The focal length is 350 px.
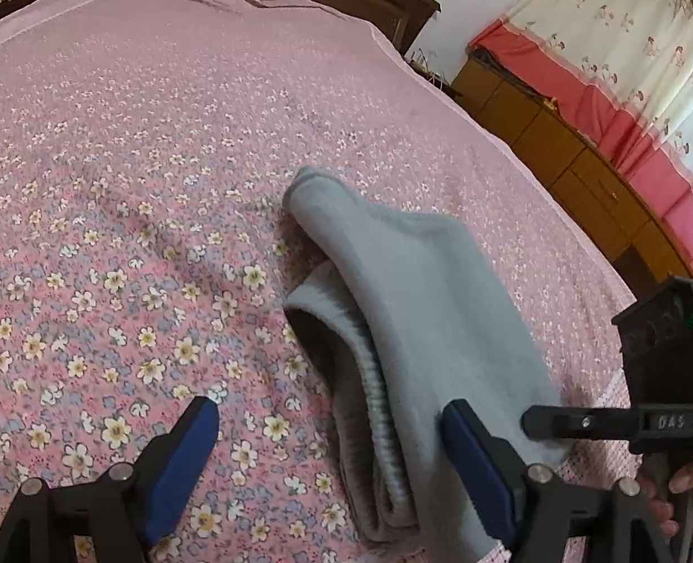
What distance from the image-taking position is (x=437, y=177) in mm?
403

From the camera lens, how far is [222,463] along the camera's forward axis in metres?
0.110

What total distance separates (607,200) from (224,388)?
1939 mm

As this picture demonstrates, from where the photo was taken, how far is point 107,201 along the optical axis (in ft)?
0.532

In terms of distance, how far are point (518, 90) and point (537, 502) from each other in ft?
8.094

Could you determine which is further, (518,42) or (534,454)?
(518,42)

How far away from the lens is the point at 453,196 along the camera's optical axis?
0.387m

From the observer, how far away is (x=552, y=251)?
0.460m

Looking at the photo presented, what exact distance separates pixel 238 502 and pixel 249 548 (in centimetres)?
1.9

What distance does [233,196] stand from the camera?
0.212 meters

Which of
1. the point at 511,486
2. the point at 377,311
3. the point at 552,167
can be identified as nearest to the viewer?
the point at 511,486

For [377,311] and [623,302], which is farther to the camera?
[623,302]

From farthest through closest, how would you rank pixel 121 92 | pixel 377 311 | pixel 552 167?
1. pixel 552 167
2. pixel 121 92
3. pixel 377 311

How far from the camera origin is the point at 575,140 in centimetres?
153.3

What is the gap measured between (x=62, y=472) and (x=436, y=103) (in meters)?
0.989

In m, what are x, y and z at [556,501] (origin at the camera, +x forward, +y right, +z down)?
(0.058, 0.051, 0.050)

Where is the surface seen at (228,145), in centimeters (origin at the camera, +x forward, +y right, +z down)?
(25.1, -9.3, -11.0)

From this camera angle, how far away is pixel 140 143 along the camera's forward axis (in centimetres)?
20.8

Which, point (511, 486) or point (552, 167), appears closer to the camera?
point (511, 486)

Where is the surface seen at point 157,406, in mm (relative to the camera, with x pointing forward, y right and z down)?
(112, -72, 47)

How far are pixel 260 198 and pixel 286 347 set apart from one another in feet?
0.368

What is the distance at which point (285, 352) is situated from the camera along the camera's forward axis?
15.5 cm

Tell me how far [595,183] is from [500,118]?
0.805 m
